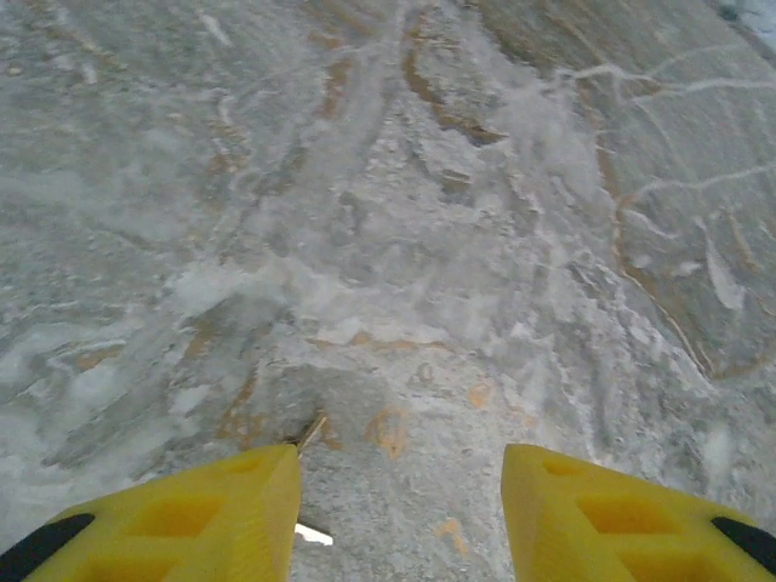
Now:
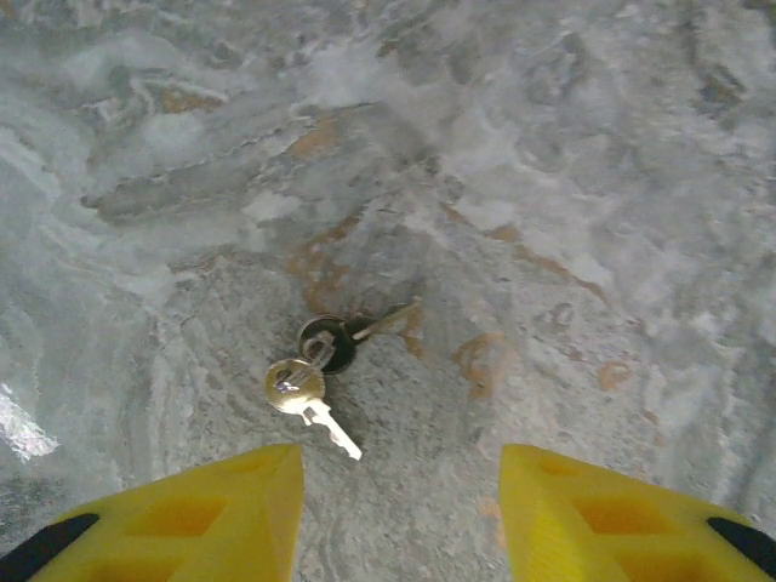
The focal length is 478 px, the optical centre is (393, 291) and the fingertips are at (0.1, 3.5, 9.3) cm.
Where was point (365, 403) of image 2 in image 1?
[318, 501]
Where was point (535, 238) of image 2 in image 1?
[381, 331]
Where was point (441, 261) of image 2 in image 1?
[326, 377]
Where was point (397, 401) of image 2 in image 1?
[340, 488]
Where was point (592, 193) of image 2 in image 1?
[405, 284]
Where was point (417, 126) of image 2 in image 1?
[267, 297]
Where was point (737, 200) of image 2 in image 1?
[500, 244]
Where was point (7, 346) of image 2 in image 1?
out of view
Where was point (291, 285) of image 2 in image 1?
[228, 445]
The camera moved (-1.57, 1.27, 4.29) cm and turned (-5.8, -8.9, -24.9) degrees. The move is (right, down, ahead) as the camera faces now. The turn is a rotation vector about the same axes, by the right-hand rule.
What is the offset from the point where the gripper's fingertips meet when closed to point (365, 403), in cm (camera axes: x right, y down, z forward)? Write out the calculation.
Match in image 1: (318, 501)
Lens distortion: small
Corrected for the turn = (318, 501) rotated by (5.8, 8.9, 24.9) degrees = (325, 410)
Disparity in x = 325 - 365 = -40 px
Pixels from centre = 325 - 393 = -68 px
Depth = (focal length × move right - pixels from centre × move ahead) / disparity = (478 × (-1.57) - (-68) × 4.29) / (-40) = (-750.46 - (-291.72)) / (-40) = -458.74 / (-40) = 11.5 cm
Right of the camera = (x - centre x) × depth / focal length = (365 - 393) × 11.5 / 478 = -0.7 cm
Down from the camera = (y - centre y) × depth / focal length = (403 - 291) × 11.5 / 478 = 2.7 cm
Offset = (right, down, depth) - fingertips = (-0.7, 2.7, 11.5) - (0.1, 3.5, 9.3) = (-0.8, -0.8, 2.2) cm
Would closing now pinch that exact spot? no
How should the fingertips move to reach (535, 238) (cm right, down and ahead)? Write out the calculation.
Match in image 1: (381, 331)
Lens distortion: small
Corrected for the turn = (381, 331) rotated by (5.8, 8.9, 24.9) degrees = (448, 291)
Disparity in x = 448 - 535 = -87 px
Pixels from centre = 448 - 393 = 55 px
Depth = (focal length × move right - pixels from centre × move ahead) / disparity = (478 × (-1.57) - 55 × 4.29) / (-87) = (-750.46 - 235.95) / (-87) = -986.41 / (-87) = 11.3 cm
Right of the camera = (x - centre x) × depth / focal length = (535 - 393) × 11.3 / 478 = 3.4 cm
Down from the camera = (y - centre y) × depth / focal length = (238 - 291) × 11.3 / 478 = -1.3 cm
Offset = (right, down, depth) - fingertips = (3.4, -1.3, 11.3) - (0.1, 3.5, 9.3) = (3.3, -4.8, 2.0) cm
Would closing now pinch that exact spot? no
